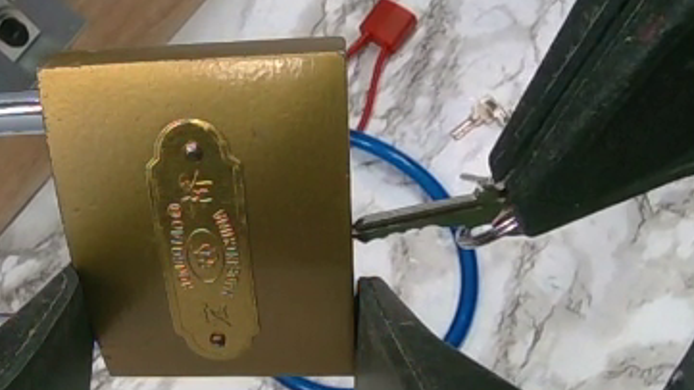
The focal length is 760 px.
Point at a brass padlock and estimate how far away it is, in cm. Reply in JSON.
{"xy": [200, 154], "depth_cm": 12.2}
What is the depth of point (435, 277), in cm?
52.3
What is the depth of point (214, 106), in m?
0.120
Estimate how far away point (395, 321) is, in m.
0.113
